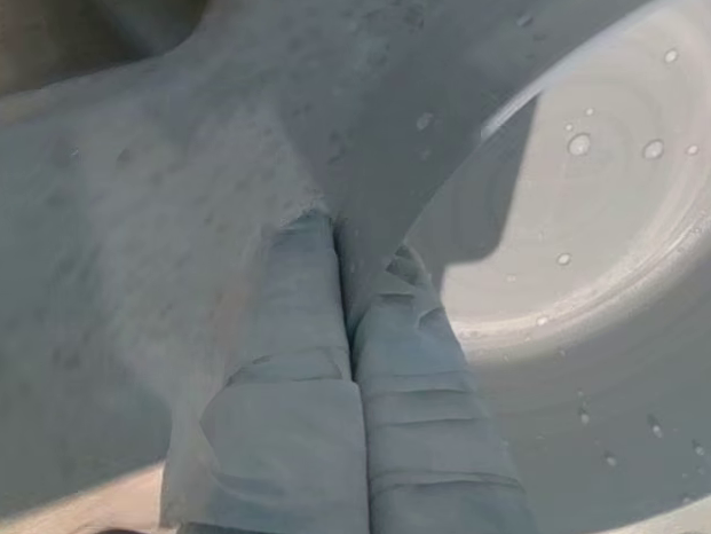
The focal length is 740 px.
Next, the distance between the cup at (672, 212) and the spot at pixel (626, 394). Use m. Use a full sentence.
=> The distance separating the cup at (672, 212) and the spot at pixel (626, 394) is roughly 0.047 m.
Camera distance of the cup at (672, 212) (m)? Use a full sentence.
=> The cup at (672, 212) appears at a camera distance of 0.192 m.
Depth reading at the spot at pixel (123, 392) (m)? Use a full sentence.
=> From the lens, the spot at pixel (123, 392) is about 0.178 m away.
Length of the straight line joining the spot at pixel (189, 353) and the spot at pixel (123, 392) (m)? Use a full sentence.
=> distance from the spot at pixel (189, 353) to the spot at pixel (123, 392) is roughly 0.019 m
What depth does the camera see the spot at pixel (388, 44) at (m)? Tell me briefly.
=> The depth at the spot at pixel (388, 44) is 0.167 m.
